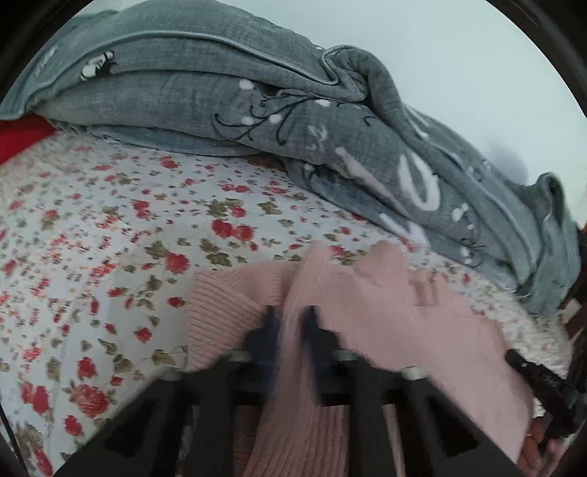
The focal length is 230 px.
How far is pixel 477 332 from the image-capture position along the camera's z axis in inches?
7.01

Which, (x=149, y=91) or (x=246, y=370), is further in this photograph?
(x=149, y=91)

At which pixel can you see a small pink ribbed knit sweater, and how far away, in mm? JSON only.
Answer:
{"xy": [385, 315], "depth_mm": 152}

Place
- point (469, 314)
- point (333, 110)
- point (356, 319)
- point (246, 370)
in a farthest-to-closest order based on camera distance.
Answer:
point (333, 110), point (469, 314), point (356, 319), point (246, 370)

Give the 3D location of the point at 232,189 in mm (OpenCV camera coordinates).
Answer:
(-69, -79, 257)

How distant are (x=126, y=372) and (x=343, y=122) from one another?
31.3cm

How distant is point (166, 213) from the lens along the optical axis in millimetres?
193

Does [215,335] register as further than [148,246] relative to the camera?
No

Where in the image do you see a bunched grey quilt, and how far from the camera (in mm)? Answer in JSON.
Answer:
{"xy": [256, 91], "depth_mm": 229}

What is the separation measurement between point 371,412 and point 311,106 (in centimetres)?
29.1

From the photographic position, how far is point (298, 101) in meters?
0.233

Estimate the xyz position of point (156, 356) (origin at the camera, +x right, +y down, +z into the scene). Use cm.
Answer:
(-7.8, 5.9, 10.6)

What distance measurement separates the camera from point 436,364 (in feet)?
0.459

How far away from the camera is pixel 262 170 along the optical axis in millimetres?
311

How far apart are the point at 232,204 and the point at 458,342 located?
10.76 inches

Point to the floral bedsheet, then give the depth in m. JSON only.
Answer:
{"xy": [109, 239], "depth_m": 0.143}

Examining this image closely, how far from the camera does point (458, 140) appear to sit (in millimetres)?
410

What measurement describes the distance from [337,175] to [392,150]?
0.082m

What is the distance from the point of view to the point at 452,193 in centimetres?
27.3

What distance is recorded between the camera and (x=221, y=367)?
0.069m
